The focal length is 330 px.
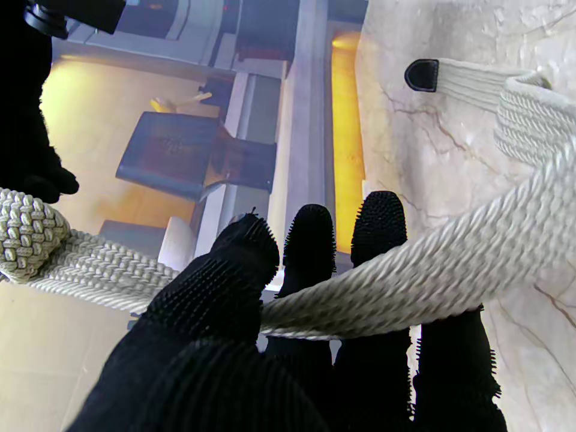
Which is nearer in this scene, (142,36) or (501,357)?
(501,357)

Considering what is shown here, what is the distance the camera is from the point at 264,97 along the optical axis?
27.02 inches

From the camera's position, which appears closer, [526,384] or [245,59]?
[526,384]

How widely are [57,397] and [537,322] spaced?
0.450 meters

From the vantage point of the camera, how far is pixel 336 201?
57.7 cm

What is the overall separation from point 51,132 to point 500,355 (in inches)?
26.65

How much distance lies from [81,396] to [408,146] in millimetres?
487

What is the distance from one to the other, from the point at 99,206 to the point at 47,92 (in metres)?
0.286

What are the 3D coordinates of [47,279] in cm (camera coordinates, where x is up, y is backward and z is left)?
(-2.6, -13.1, 9.7)

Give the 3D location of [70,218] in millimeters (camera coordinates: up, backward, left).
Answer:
(-4, -469, 311)

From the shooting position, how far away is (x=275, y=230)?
518 millimetres

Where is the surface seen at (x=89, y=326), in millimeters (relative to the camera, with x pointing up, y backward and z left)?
(-133, -390, 240)

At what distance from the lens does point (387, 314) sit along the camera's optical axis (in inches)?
3.80

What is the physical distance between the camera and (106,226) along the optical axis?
47.1cm

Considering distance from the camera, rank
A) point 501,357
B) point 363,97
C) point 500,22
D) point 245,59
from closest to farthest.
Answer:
point 501,357
point 500,22
point 363,97
point 245,59

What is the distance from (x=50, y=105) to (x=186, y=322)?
0.689m

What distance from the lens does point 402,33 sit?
1.607 feet

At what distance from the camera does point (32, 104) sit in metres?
0.214

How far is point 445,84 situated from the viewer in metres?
0.341

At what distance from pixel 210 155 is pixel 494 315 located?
480mm

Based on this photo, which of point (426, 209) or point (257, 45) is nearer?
point (426, 209)

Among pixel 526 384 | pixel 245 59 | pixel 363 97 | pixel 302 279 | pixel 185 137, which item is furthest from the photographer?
pixel 245 59

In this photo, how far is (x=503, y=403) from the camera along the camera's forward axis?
0.221 meters
